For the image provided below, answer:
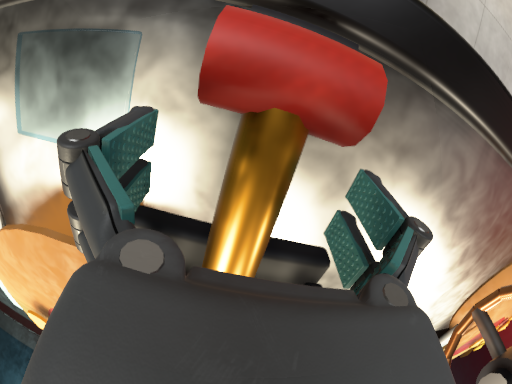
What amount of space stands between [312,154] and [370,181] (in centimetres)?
11.6

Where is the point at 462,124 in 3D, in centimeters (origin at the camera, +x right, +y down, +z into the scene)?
(24.8, -8.1, 20.0)

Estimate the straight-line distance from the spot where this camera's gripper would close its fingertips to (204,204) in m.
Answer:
0.139

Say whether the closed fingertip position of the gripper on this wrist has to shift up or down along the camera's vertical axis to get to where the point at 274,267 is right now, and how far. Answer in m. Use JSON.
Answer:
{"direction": "down", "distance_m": 0.056}

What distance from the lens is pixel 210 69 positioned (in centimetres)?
7.5

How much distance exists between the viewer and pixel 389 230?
0.092 m

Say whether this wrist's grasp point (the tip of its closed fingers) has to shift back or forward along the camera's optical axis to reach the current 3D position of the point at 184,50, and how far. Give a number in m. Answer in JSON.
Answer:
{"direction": "forward", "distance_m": 0.043}

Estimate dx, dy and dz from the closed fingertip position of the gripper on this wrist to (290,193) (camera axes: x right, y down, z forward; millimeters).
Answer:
(38, 9, 120)

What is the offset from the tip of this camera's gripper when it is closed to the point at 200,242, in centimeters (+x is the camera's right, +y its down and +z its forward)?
(-3.1, 3.7, 0.8)

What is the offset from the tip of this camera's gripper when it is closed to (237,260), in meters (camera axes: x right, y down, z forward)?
(-0.007, 0.041, -0.017)

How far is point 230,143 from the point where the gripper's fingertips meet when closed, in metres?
0.100

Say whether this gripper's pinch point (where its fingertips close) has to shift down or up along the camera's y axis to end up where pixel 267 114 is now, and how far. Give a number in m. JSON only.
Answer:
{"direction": "up", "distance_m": 0.023}

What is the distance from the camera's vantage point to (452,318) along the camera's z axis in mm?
491

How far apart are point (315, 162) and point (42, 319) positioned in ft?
1.770

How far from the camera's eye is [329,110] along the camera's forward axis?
8.3 cm

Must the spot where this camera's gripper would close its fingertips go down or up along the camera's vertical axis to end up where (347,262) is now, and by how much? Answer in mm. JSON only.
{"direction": "down", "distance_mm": 45}

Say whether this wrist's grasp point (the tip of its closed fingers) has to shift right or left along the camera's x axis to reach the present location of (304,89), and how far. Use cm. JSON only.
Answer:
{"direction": "right", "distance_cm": 1.9}

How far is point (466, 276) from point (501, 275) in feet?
0.641

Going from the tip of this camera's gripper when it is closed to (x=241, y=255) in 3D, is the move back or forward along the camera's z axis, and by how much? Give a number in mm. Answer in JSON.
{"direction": "back", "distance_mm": 18}

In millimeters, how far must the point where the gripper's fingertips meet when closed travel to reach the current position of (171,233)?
58
